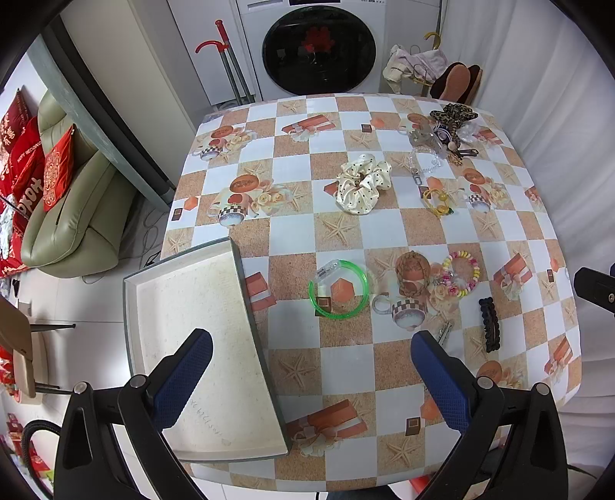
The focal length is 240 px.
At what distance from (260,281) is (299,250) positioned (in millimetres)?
68

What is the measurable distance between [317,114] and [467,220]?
35.3 centimetres

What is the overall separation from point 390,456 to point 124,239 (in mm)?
1467

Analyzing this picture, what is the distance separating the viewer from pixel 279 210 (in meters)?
0.353

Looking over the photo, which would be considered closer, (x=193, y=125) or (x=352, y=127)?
(x=352, y=127)

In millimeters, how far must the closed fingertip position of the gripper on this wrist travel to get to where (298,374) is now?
174

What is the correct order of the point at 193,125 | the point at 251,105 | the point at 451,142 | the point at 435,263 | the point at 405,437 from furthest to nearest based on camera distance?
the point at 193,125 > the point at 251,105 > the point at 451,142 > the point at 435,263 > the point at 405,437

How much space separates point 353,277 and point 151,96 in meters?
0.910

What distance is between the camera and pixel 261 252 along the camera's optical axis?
33.1 centimetres

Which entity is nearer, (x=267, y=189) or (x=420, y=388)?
(x=420, y=388)

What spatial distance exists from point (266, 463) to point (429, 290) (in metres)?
0.321

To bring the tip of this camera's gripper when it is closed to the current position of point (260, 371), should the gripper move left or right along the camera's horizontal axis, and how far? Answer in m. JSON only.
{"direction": "left", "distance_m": 0.063}

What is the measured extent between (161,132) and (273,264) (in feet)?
2.826

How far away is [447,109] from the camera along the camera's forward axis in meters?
0.381

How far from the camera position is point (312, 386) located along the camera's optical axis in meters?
0.264

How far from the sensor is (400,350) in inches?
10.58

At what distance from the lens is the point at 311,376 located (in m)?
0.269

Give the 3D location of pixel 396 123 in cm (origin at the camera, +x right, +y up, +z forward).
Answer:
(17.7, 28.6, 40.3)

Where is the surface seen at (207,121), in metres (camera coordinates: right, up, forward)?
(-0.248, 0.340, 0.458)

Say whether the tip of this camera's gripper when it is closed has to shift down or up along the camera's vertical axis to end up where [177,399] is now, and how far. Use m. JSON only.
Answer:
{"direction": "down", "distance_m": 0.018}

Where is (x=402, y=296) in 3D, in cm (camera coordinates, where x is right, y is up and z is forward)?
(12.1, -4.4, 29.2)

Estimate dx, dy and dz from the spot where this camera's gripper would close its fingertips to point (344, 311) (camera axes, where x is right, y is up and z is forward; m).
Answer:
(0.044, -0.026, 0.163)

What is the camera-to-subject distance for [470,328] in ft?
0.875

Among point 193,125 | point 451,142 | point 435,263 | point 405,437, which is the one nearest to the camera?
point 405,437

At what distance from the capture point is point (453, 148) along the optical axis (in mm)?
364

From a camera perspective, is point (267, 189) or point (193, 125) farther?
point (193, 125)

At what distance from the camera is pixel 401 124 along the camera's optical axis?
0.401 metres
